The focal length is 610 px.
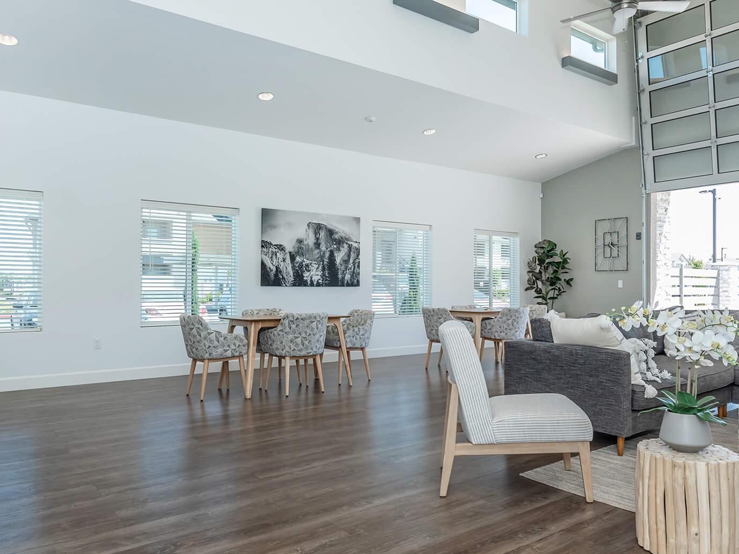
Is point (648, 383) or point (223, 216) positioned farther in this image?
point (223, 216)

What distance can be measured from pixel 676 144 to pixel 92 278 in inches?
319

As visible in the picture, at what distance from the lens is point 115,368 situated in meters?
6.76

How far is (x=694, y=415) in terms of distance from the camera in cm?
242

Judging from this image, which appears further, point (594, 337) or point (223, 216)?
point (223, 216)

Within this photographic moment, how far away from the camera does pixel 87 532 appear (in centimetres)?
271

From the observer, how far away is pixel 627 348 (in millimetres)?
3647

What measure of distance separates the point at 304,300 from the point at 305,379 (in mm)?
1676

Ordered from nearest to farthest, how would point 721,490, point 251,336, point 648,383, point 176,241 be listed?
point 721,490, point 648,383, point 251,336, point 176,241

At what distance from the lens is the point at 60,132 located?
6.42 metres

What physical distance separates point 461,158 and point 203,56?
4.62 m

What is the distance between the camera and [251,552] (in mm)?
2499

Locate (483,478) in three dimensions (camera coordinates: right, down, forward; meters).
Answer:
(0.64, 1.12, 3.37)

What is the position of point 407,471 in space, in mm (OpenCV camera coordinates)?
(227, 1122, 3498)

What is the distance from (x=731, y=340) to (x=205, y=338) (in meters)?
4.45

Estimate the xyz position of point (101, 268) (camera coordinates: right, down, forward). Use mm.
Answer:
(-2863, -89, 6687)

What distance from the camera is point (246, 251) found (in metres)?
7.70

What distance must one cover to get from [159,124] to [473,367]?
5.40 meters

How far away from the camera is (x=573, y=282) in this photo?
410 inches

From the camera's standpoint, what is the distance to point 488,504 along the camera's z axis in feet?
9.76

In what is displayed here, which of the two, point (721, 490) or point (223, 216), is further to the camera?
point (223, 216)

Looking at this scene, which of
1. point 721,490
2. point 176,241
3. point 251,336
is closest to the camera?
point 721,490

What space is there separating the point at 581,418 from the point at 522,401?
0.32 m
